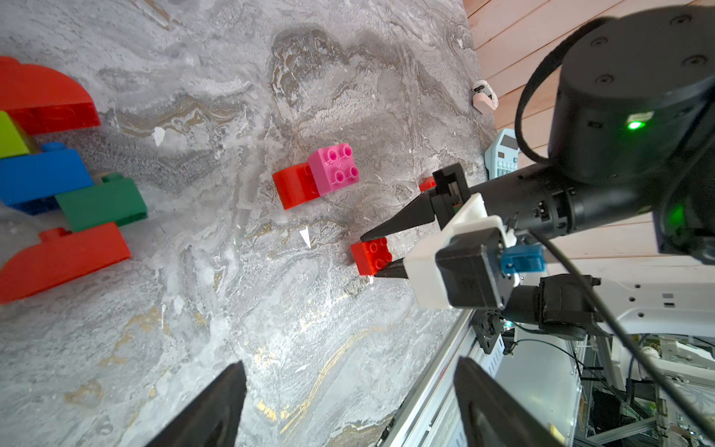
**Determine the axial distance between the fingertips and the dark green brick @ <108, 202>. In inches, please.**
The dark green brick @ <108, 202>: 2.5 inches.

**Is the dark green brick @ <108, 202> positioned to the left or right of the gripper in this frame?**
Left, no doubt.

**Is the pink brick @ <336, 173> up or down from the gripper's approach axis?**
The gripper should go up.

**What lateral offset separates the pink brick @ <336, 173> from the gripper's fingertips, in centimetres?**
It's 1.1 centimetres left.

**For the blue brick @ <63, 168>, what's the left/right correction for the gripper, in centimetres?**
That's 14.3 centimetres left.

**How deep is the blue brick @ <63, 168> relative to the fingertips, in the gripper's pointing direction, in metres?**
0.062 metres.

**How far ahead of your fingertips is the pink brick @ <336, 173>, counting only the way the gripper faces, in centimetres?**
12.7 centimetres along the approach axis.

